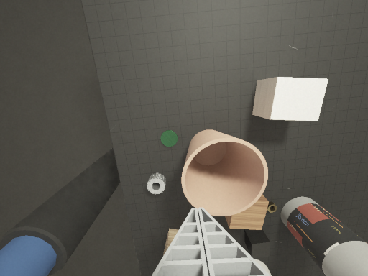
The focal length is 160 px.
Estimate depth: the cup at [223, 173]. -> Its depth is about 190 mm.
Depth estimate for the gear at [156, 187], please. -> Maybe 215 mm.
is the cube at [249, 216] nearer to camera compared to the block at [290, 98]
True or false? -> false
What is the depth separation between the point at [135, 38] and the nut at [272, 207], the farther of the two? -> About 58 mm further away.
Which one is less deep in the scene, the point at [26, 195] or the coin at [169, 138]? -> The coin at [169, 138] is closer to the camera.
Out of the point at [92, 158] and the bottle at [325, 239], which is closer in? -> The bottle at [325, 239] is nearer.
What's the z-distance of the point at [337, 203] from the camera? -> Maybe 238 mm.
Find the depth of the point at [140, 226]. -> About 240 mm.
